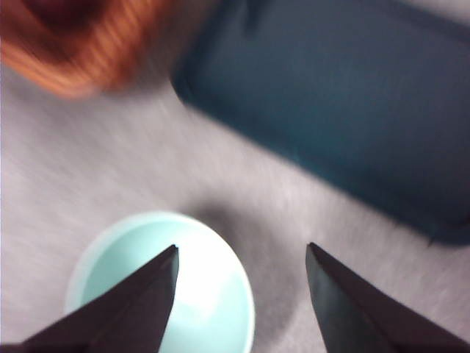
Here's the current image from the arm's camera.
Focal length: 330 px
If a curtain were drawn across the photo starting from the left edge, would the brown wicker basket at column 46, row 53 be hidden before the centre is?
yes

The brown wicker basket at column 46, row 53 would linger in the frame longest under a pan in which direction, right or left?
left

